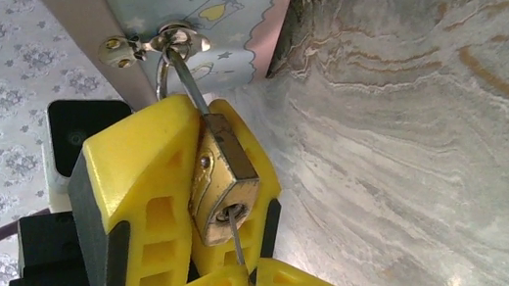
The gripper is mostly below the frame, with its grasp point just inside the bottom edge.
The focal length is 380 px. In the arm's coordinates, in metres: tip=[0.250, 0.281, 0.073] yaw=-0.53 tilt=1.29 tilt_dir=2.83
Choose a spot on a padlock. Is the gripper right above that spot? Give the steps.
Padlock: pixel (222, 186)
Going straight down, the gripper lands at: (444, 227)
Offset right in the picture ≈ -0.016 m
Offset up in the picture ≈ 0.018 m
Picture right, in the arm's axes = (cos(yaw), sin(yaw)) = (cos(-0.53), sin(-0.53)) = (0.863, -0.506)
Picture up, in the arm's axes = (-sin(yaw), cos(yaw)) = (0.506, 0.863)
Move = offset right · picture right + offset up · picture up = -0.016 · (0.863, -0.506) + 0.018 · (0.506, 0.863) = (-0.005, 0.024) m
Goal = tip + move = (0.250, 0.281) + (-0.005, 0.024) = (0.245, 0.305) m
Distance to move = √((-0.005)² + 0.024²) = 0.025 m
Lined up (within 0.02 m)? 0.025 ≥ 0.02, so no
